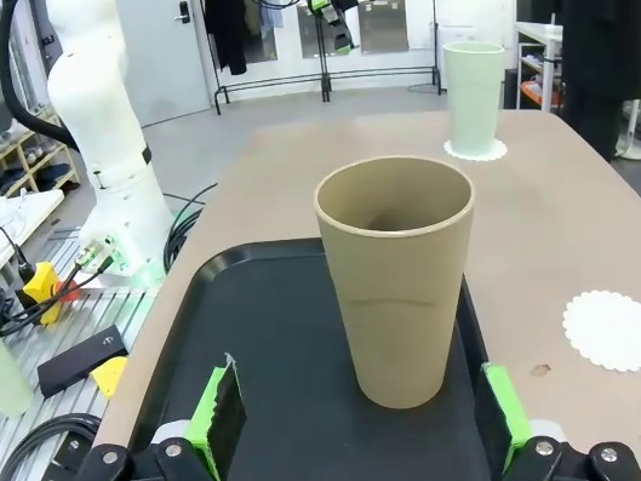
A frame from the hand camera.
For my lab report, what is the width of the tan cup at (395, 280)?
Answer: Around 3 in
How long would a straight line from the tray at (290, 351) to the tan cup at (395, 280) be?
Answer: Around 7 in
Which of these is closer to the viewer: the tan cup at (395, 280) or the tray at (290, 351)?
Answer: The tan cup
